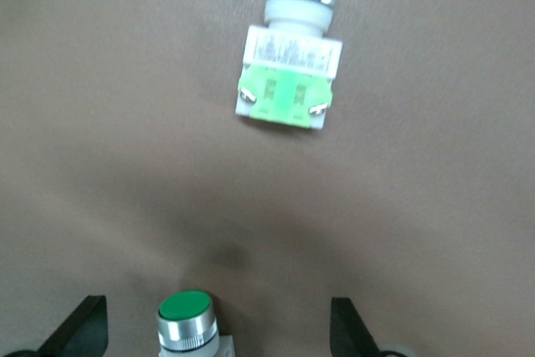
In the left-right direction, how far is the green button at (189, 304) from the fingers?
Answer: Left: 0.6 in
How far does the hand need to go straight ahead to be even with the green button at (189, 304)?
Answer: 0.6 in
